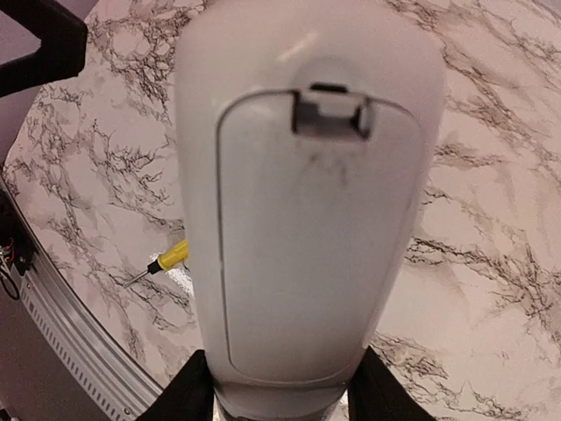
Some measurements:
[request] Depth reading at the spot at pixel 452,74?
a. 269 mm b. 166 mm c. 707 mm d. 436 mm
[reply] a. 269 mm
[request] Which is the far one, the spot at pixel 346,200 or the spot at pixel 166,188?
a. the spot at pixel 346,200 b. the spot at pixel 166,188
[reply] b. the spot at pixel 166,188
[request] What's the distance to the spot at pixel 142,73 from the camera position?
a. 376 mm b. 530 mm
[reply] a. 376 mm
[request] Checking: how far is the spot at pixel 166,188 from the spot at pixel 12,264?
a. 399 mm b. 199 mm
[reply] a. 399 mm
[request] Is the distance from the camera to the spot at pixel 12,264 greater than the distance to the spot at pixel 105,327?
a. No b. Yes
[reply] b. Yes
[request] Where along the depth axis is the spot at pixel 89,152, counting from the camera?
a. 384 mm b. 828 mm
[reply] a. 384 mm
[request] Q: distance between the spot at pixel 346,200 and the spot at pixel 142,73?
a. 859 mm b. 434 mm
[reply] b. 434 mm
